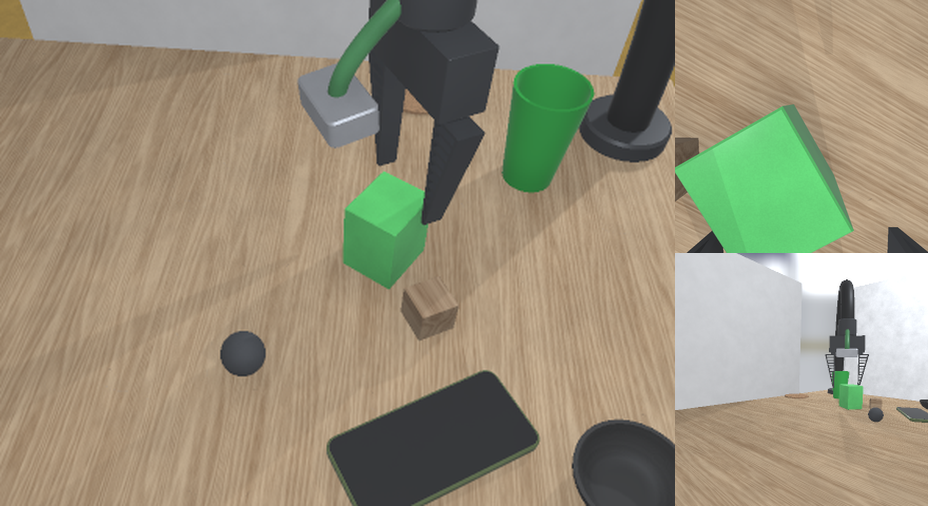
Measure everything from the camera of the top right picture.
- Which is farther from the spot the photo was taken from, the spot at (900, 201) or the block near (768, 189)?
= spot at (900, 201)
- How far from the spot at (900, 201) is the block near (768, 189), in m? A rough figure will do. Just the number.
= 0.11
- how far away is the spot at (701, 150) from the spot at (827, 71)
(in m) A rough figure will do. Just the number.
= 0.10
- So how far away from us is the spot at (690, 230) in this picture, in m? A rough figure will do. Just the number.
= 0.17
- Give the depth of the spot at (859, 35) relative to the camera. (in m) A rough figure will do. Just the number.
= 0.15
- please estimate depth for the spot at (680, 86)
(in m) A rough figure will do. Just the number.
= 0.15
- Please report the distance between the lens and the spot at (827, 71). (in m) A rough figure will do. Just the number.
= 0.15
